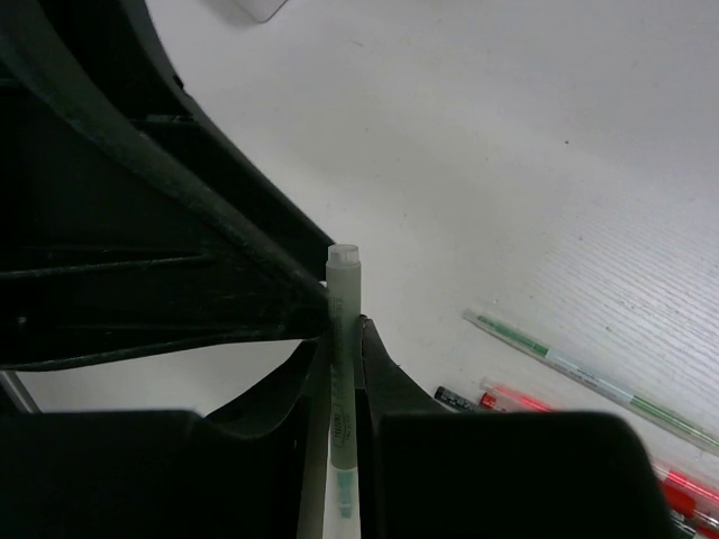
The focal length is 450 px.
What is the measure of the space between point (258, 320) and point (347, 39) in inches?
12.84

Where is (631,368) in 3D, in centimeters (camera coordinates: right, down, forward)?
(15.1, 5.4, 24.6)

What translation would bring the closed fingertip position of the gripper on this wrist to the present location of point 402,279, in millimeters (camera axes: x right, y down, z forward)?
(33, -15, 156)

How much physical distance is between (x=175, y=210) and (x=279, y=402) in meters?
0.054

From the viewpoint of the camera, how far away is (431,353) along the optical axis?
0.287 m

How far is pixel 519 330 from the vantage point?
0.888 feet

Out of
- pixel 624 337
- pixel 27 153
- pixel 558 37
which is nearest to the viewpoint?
pixel 27 153

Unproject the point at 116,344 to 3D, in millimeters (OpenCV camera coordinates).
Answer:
(-62, 18, 110)

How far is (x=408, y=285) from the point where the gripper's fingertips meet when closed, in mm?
158

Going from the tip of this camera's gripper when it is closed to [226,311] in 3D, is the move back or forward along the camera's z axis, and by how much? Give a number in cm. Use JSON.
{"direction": "back", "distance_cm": 3.2}

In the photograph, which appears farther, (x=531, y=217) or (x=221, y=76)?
(x=221, y=76)

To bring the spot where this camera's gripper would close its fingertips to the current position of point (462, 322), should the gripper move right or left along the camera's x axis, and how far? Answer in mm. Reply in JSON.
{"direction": "right", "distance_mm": 70}

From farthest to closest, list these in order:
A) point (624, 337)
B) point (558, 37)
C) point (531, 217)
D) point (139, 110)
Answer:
1. point (558, 37)
2. point (531, 217)
3. point (624, 337)
4. point (139, 110)

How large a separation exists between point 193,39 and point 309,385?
18.05 inches

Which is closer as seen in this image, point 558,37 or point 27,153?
point 27,153

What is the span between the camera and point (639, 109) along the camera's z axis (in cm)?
27.5

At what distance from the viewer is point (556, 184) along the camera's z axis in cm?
28.3

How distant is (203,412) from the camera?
1.104 ft

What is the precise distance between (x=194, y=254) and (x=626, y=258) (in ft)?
0.812

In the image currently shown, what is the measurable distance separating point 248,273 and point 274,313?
1.3 cm

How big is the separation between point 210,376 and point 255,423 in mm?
297

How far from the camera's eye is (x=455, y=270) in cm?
29.4

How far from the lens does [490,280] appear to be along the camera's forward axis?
28.4 cm

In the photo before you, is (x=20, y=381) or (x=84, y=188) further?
(x=20, y=381)

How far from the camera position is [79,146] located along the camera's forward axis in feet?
0.319

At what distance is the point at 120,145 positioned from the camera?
0.308 ft

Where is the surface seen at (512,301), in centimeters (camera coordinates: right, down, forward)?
(9.4, 1.8, 27.7)
